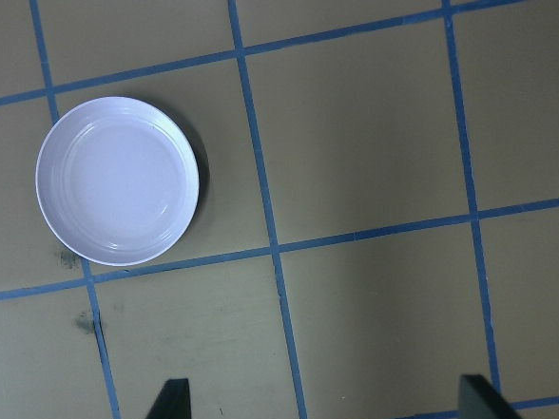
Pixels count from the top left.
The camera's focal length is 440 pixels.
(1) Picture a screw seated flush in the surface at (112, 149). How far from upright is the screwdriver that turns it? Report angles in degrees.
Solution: 2
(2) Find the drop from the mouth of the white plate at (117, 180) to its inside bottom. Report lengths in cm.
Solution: 2
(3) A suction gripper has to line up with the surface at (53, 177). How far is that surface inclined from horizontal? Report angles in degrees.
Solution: 36
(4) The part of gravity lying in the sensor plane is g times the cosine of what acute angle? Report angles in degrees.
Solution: 84
